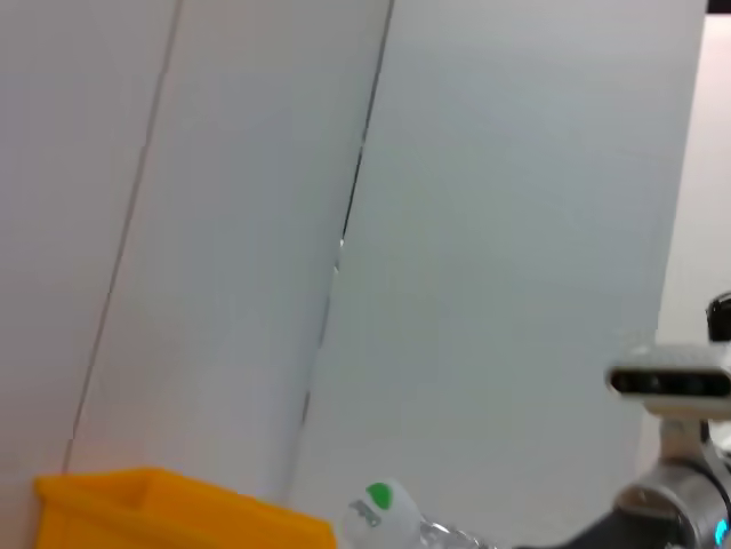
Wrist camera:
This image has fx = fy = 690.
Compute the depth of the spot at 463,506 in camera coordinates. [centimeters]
Estimated at 82.2 cm.

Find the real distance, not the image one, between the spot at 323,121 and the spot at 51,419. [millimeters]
About 468 mm apart.

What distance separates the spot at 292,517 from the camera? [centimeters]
It's roughly 57.1 cm from the lens.

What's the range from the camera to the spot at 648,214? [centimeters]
80.6 cm or so.

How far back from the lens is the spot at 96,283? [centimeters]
The spot at 96,283 sits about 53.6 cm away.

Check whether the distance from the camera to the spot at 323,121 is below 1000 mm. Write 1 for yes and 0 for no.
1

